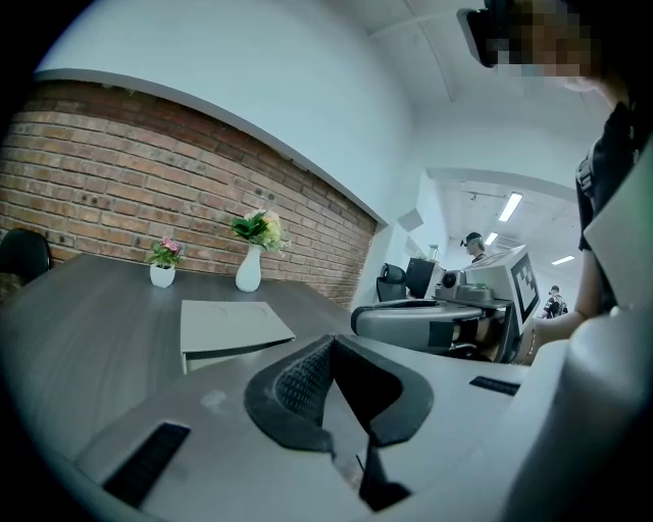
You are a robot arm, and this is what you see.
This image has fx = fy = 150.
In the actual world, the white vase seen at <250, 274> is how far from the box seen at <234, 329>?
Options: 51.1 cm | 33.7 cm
33.7 cm
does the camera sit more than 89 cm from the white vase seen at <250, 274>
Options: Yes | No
No
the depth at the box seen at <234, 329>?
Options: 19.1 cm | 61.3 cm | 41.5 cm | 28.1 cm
28.1 cm
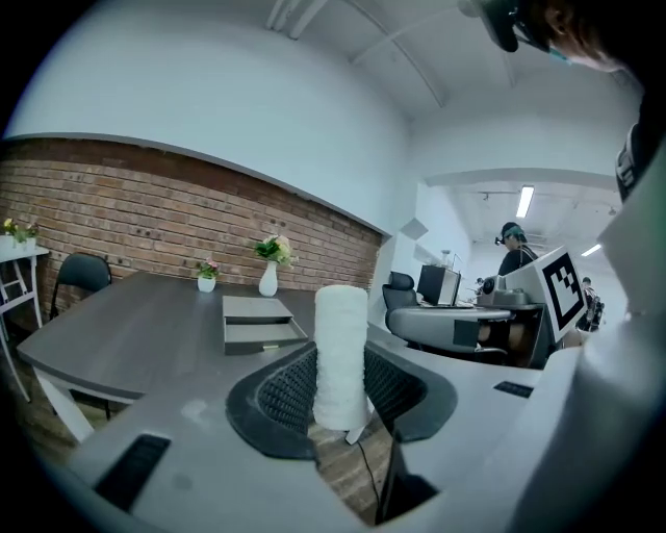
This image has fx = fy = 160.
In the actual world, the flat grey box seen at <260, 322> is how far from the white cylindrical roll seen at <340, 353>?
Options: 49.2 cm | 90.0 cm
49.2 cm
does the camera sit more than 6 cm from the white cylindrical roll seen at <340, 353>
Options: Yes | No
Yes
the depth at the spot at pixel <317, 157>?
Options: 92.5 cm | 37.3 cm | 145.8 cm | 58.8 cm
92.5 cm
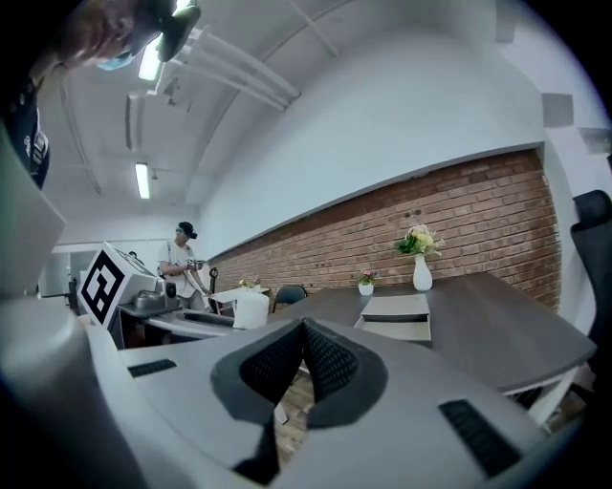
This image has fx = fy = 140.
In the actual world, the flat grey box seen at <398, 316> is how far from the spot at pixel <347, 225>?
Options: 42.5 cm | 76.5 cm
76.5 cm
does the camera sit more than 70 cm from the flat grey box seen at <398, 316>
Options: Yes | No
No
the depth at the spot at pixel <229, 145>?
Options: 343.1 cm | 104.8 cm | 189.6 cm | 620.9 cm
189.6 cm
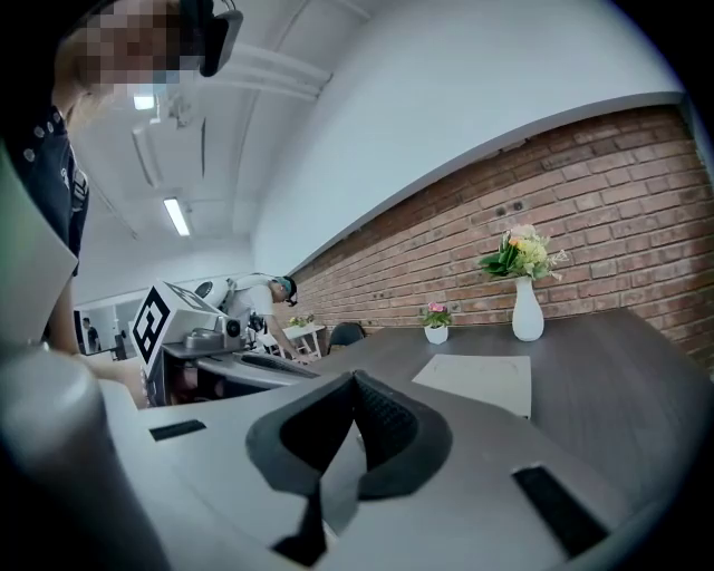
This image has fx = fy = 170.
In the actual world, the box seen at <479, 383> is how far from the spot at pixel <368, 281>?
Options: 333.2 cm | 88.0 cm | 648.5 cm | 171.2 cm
88.0 cm
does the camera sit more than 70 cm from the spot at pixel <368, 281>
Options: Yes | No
Yes
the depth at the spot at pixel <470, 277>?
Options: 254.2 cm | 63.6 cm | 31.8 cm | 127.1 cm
63.6 cm
